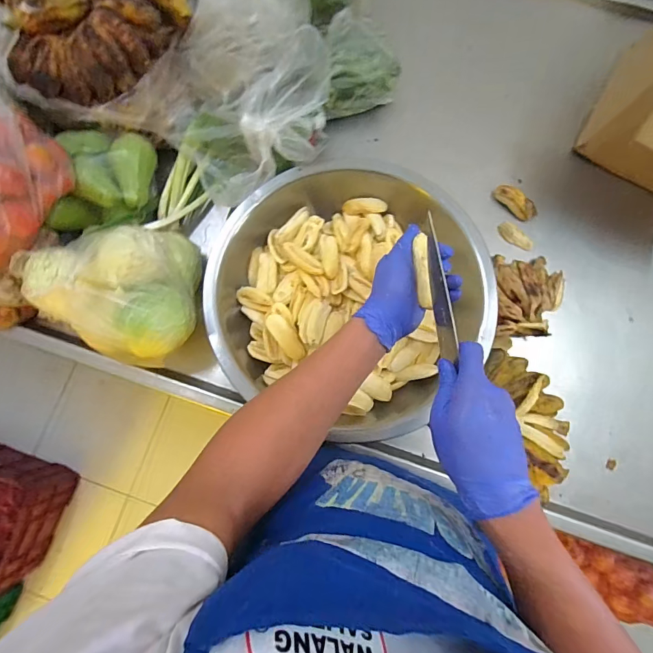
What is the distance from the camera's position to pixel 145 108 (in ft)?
2.108

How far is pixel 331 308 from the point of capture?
625mm

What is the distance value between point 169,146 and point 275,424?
22.71 inches

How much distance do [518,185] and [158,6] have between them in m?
0.732

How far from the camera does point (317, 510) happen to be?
1.285 ft

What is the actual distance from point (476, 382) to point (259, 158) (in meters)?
0.503

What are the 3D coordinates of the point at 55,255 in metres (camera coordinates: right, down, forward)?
(-0.399, -0.106, 0.553)

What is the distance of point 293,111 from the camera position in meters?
0.618

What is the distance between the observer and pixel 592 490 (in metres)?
0.673

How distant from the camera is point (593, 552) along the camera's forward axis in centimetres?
97.6

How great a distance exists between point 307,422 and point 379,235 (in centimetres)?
39.5

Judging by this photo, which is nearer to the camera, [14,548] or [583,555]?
[583,555]

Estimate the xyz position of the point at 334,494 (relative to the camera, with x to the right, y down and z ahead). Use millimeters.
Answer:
(8, 173, 410)

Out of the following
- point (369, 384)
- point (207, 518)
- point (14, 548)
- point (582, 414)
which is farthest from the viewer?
point (14, 548)

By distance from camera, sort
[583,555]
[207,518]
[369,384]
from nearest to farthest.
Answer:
[207,518], [369,384], [583,555]

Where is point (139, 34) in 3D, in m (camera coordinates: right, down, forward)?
(-0.308, -0.480, 0.593)

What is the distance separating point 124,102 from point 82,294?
1.110 feet

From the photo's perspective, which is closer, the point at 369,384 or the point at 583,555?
the point at 369,384

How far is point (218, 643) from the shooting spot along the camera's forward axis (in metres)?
0.200

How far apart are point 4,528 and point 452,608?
4.682 feet

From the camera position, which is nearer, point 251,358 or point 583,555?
point 251,358

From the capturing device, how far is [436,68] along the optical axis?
0.824m

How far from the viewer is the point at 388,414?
2.088ft
